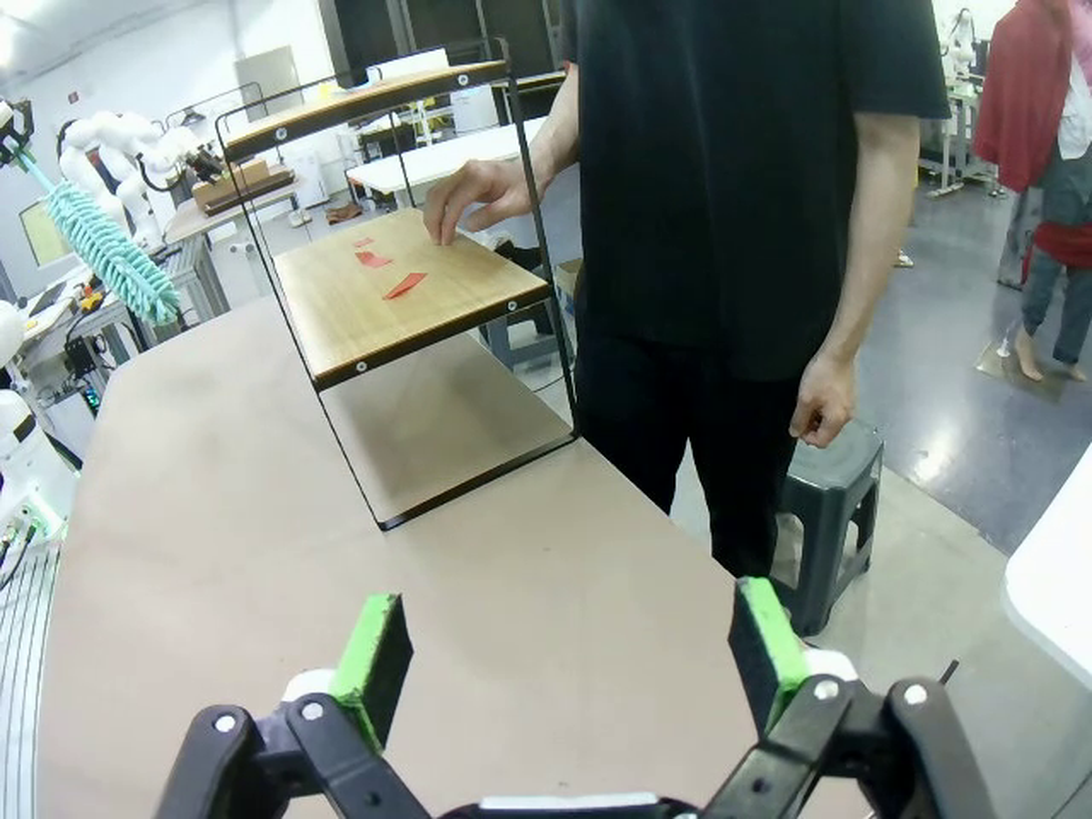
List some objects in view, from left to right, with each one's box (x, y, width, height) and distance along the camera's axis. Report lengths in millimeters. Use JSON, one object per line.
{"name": "white table", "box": [19, 263, 71, 87], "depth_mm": 1800}
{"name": "white table", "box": [34, 300, 722, 519], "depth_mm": 544}
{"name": "white table", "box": [164, 174, 141, 121], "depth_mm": 2130}
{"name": "cardboard box", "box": [193, 159, 77, 51], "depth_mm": 2278}
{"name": "white table", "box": [348, 118, 198, 90], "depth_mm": 1896}
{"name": "gray plastic stool", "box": [773, 421, 111, 215], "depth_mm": 1043}
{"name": "white table", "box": [920, 82, 75, 116], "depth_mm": 3126}

